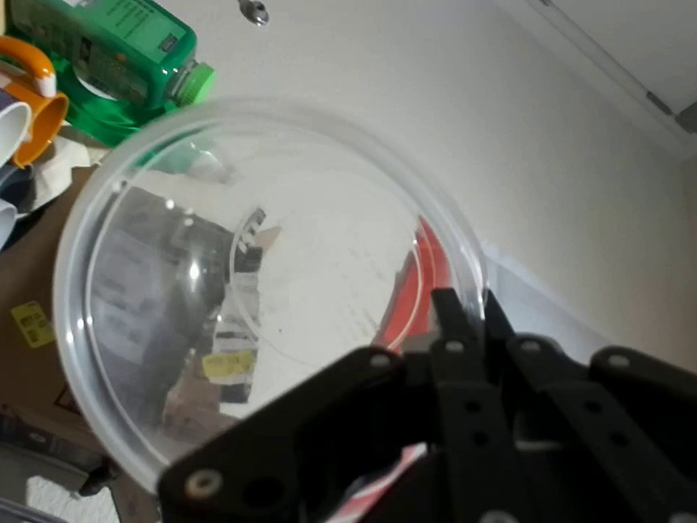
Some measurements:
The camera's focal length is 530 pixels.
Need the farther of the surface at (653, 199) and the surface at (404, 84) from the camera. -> the surface at (653, 199)
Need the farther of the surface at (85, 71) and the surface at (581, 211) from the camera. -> the surface at (581, 211)
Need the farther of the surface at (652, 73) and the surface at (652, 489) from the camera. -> the surface at (652, 73)
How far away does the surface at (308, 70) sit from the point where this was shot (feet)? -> 5.0 ft
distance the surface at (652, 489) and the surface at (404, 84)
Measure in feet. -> 5.8 ft
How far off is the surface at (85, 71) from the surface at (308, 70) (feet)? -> 3.3 ft
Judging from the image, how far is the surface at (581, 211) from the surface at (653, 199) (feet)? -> 1.7 ft
